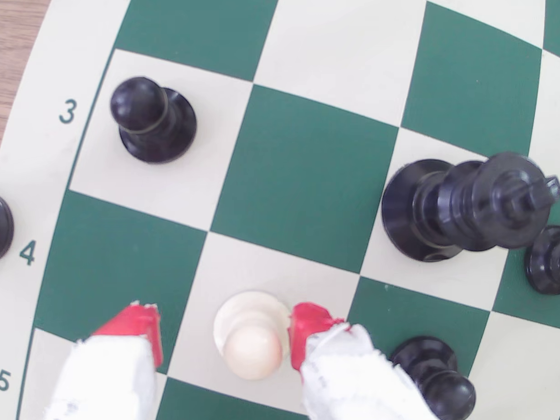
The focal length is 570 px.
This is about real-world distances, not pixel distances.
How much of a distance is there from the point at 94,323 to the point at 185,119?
5.4 cm

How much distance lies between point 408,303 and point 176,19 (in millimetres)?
90

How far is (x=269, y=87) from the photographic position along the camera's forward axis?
0.132 m

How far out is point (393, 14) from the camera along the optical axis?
134 mm

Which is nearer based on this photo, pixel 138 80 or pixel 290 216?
pixel 138 80

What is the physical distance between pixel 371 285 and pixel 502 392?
4.9cm

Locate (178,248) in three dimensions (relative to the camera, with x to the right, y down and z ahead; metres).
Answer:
(-0.024, 0.009, 0.130)

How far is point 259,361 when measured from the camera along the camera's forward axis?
0.102 metres

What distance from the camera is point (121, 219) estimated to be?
0.130 meters

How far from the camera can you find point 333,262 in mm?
131

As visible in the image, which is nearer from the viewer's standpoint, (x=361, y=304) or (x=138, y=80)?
(x=138, y=80)

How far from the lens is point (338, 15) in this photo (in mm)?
133

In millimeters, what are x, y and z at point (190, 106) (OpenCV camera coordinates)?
(-21, -24, 129)

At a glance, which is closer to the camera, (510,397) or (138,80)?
(138,80)

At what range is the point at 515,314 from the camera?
13.2 centimetres

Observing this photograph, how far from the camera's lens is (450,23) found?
0.440 feet

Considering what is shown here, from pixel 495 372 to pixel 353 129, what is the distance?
0.074 metres

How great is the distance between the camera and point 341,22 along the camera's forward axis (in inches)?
5.25

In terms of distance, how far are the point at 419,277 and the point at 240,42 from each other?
0.072 meters

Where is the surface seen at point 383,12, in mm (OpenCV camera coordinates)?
(27, -50, 134)

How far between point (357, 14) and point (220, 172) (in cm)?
5.3
